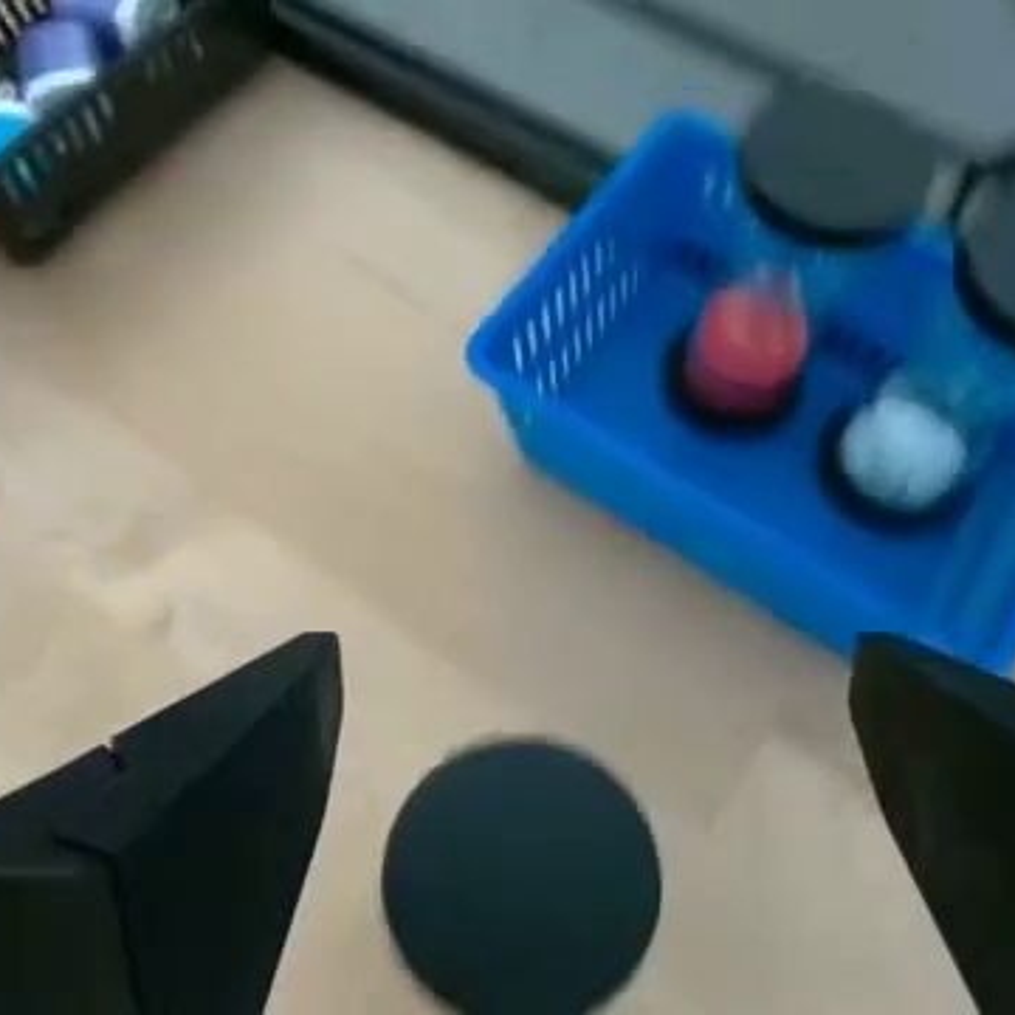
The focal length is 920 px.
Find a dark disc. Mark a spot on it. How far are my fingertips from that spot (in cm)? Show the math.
Where the fingertips would meet: pixel (597, 667), depth ≈ 10.9 cm
Dark disc: pixel (523, 872), depth ≈ 14.7 cm
Forward = object depth - fingertip depth = 14.7 - 10.9 = 3.8 cm
Right of the fingertips ≈ -0.8 cm
Down from the fingertips ≈ 4.0 cm
Total distance = sqrt(forward^2 + right^2 + down^2) = sqrt(3.8^2 + (-0.8)^2 + 4.0^2) = 5.6 cm
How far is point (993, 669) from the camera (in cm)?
20.9
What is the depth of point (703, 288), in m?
0.31
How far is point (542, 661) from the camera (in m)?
0.27
